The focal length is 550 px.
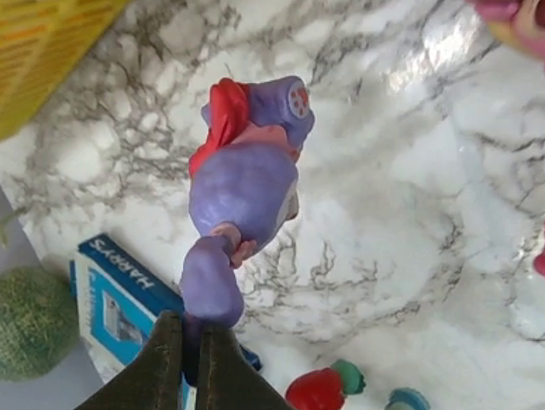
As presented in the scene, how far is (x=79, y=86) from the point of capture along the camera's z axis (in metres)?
0.43

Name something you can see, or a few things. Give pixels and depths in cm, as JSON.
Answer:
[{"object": "purple bunny toy", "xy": [245, 188], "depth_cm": 14.9}]

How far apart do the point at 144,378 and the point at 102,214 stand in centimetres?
41.0

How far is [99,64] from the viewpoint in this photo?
1.324 ft

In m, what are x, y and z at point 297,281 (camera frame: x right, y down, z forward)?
(0.016, 0.048, 0.349)

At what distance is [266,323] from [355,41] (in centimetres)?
20.1

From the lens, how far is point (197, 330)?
0.13m

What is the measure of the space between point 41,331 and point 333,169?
14.28 inches

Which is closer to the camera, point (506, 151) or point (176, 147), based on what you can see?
point (506, 151)

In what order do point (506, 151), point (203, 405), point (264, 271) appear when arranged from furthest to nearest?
point (264, 271) > point (506, 151) > point (203, 405)

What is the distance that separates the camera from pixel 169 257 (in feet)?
1.42

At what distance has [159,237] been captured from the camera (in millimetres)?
433

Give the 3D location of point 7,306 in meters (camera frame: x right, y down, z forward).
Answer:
(-0.256, 0.097, 0.506)

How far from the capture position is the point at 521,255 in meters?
0.25

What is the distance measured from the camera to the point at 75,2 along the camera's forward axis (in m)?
0.29

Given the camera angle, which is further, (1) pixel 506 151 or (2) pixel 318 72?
(2) pixel 318 72

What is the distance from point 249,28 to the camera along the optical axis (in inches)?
11.96

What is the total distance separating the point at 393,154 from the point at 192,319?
0.17 metres
